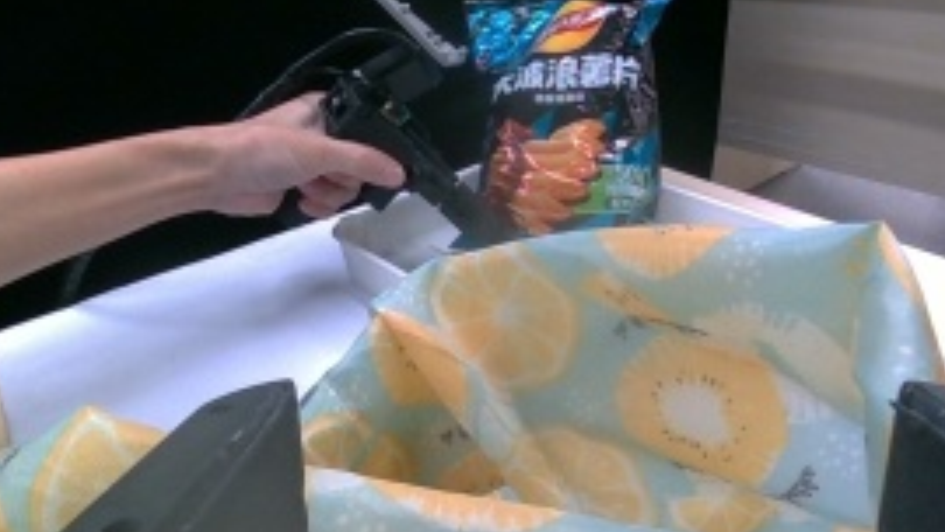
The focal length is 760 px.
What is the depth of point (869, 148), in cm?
154.1
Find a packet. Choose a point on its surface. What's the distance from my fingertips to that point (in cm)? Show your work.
Where the fingertips would meet: at (584, 417), depth: about 11.2 cm
Packet: at (565, 54), depth: about 51.7 cm
Ahead = object depth - fingertip depth = 51.7 - 11.2 = 40.5 cm
Right of the fingertips: about 1.9 cm
Down from the fingertips: about -22.4 cm
Total distance = sqrt(ahead^2 + right^2 + down^2) = sqrt(40.5^2 + 1.9^2 + (-22.4)^2) = 46.3 cm
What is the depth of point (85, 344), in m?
0.53
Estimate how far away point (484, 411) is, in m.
0.24
